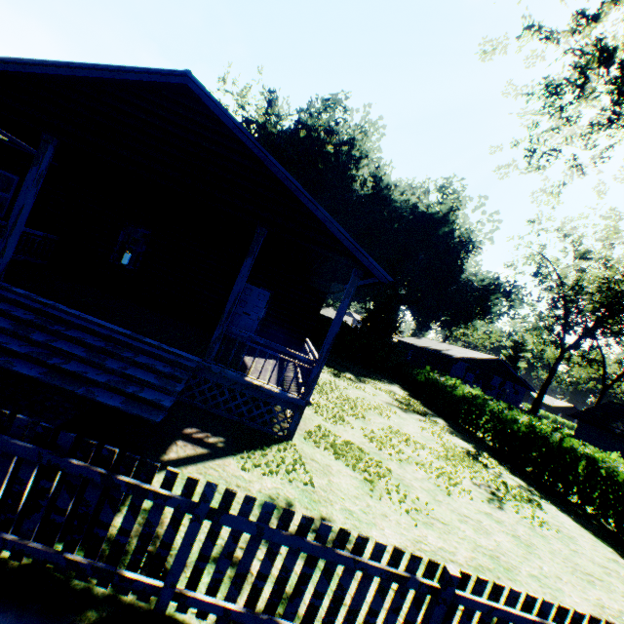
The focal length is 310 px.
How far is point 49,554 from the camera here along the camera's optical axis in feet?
8.98

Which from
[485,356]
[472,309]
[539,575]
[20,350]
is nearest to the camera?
[20,350]

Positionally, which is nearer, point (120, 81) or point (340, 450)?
point (120, 81)

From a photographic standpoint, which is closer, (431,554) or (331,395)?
(431,554)

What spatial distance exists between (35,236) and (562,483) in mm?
22450

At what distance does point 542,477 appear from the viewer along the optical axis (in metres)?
13.3

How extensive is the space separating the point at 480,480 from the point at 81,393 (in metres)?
11.8

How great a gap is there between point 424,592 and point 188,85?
905cm

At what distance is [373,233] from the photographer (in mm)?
40406

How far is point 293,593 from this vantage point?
117 inches

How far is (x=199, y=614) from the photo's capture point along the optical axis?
9.56ft

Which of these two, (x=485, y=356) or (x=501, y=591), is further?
(x=485, y=356)

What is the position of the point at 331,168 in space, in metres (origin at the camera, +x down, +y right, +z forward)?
(-17.95, 2.49, 38.94)

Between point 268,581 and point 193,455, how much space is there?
2461 mm

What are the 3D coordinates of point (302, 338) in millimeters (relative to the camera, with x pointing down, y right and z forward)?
(1073, -371, 12484)

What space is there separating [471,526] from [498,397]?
141 ft

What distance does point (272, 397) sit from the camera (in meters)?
7.53

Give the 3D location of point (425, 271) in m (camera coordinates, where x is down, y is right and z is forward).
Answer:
(-4.93, 13.85, 38.03)

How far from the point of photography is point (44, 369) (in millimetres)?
5902

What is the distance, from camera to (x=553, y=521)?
9625 mm

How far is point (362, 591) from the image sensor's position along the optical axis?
304cm

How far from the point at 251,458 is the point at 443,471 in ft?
22.2

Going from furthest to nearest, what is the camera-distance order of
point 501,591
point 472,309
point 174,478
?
point 472,309, point 501,591, point 174,478
